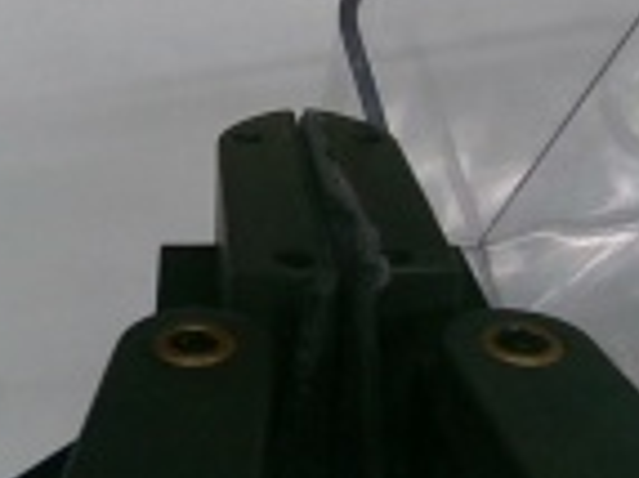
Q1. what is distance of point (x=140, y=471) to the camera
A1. ~6.3 cm

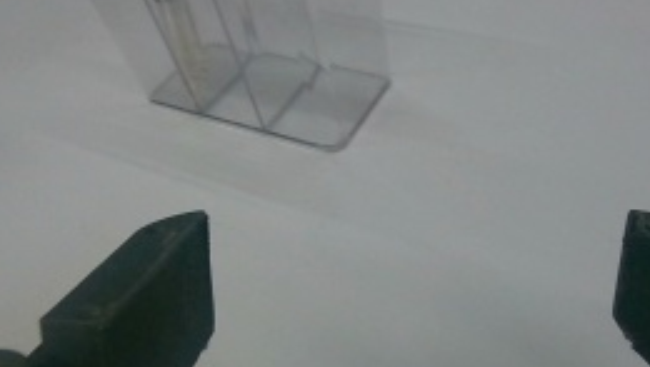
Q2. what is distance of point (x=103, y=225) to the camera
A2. ~25.2 cm

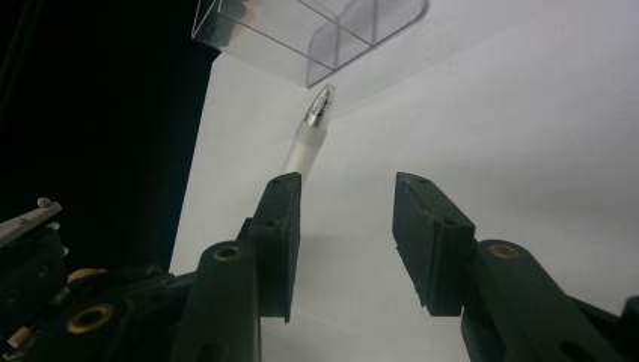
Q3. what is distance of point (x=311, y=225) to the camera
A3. ~24.2 cm

